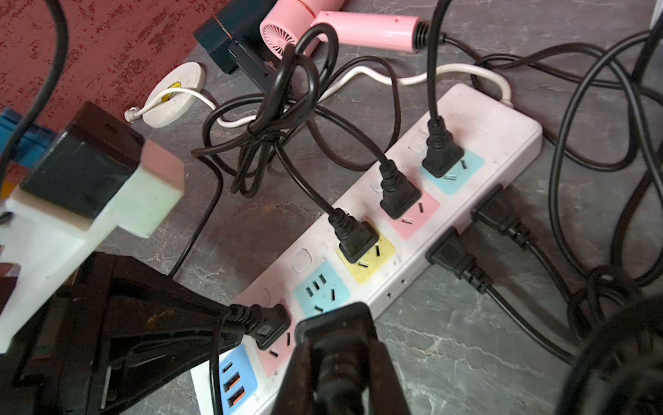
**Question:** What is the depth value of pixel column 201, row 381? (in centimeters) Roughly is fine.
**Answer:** Roughly 24cm.

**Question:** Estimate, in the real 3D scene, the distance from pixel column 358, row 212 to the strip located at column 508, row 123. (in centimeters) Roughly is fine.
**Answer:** Estimated: 12cm.

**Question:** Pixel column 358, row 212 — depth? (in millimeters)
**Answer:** Looks like 242mm.

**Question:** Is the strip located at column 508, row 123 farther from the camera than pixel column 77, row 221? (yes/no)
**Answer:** yes

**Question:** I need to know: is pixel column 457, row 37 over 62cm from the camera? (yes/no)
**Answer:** no

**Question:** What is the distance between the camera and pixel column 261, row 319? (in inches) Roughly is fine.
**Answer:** It's 9in away.

